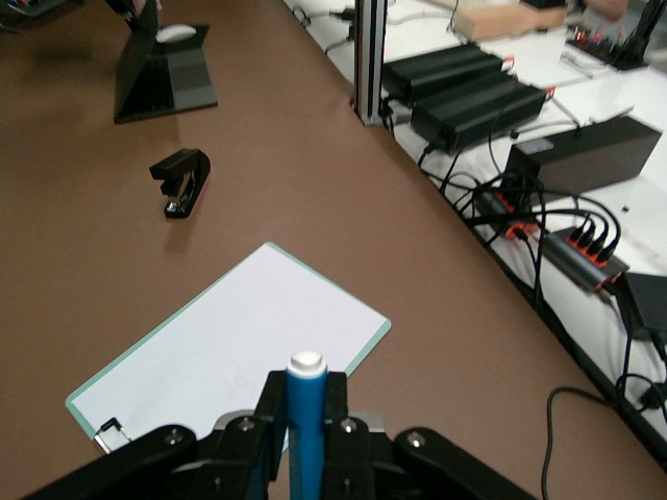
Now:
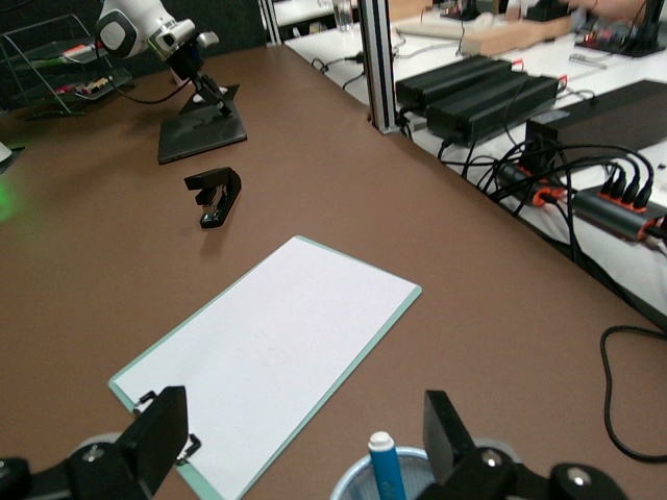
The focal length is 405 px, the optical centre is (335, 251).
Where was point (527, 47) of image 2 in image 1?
[520, 34]
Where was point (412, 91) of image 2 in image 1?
[399, 78]
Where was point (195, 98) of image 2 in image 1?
[158, 36]
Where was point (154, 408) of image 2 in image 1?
on the gripper
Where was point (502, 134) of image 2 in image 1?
[484, 144]
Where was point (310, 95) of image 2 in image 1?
[288, 56]
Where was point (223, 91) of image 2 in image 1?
[191, 32]
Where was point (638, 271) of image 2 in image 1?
[589, 325]
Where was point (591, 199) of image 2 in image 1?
[560, 244]
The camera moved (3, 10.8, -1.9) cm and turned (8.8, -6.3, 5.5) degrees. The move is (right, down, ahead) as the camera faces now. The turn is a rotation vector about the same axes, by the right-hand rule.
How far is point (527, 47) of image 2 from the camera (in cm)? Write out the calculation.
In image 1: (520, 34)
Lens distortion: small
Corrected for the turn = (520, 34) rotated by (-8.8, 6.3, -5.5) degrees = (542, 81)
Disparity in y = 81 - 47 = 34 px
Pixels from centre = 81 - 251 = -170 px
Depth = (focal length * move down - pixels from centre * move ahead) / disparity = (405 * 10.8 - (-170) * (-1.9)) / 34 = (4374 - 323) / 34 = 4051 / 34 = 119.1 cm
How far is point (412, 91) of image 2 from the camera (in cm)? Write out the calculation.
In image 1: (399, 78)
Lens distortion: small
Corrected for the turn = (399, 78) rotated by (-8.8, 6.3, -5.5) degrees = (427, 138)
Disparity in y = 138 - 91 = 47 px
Pixels from centre = 138 - 251 = -113 px
Depth = (focal length * move down - pixels from centre * move ahead) / disparity = (405 * 10.8 - (-113) * (-1.9)) / 47 = (4374 - 214.7) / 47 = 4159.3 / 47 = 88.5 cm
